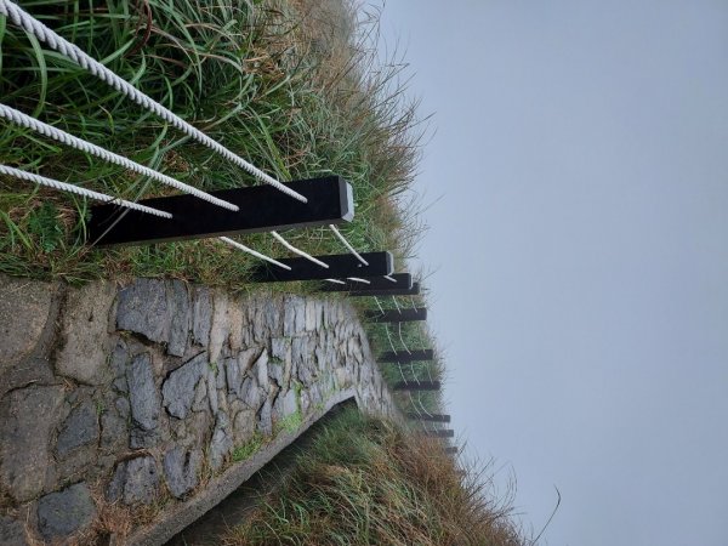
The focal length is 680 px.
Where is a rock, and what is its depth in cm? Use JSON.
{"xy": [86, 334], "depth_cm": 286.0}
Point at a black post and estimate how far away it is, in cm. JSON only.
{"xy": [223, 220], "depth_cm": 265.7}
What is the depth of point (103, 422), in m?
3.02
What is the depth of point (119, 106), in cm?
240.4
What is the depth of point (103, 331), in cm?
296.0
